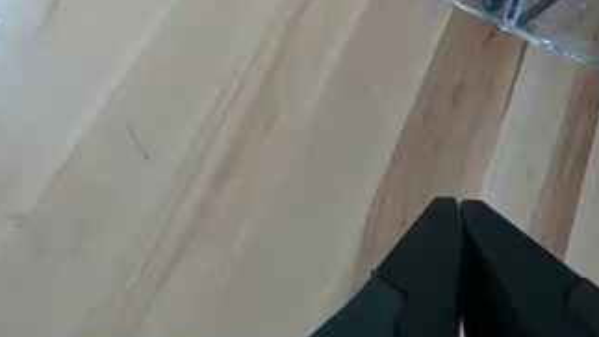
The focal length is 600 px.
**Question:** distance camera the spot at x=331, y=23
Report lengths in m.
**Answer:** 0.309 metres

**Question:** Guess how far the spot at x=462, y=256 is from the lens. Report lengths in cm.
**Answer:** 8.2 centimetres

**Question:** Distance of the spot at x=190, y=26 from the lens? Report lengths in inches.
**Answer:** 12.4 inches

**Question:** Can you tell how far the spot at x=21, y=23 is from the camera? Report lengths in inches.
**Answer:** 12.7 inches

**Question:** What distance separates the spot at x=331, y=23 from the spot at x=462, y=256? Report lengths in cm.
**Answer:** 24.3 centimetres

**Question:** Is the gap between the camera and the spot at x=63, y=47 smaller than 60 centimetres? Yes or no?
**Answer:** yes

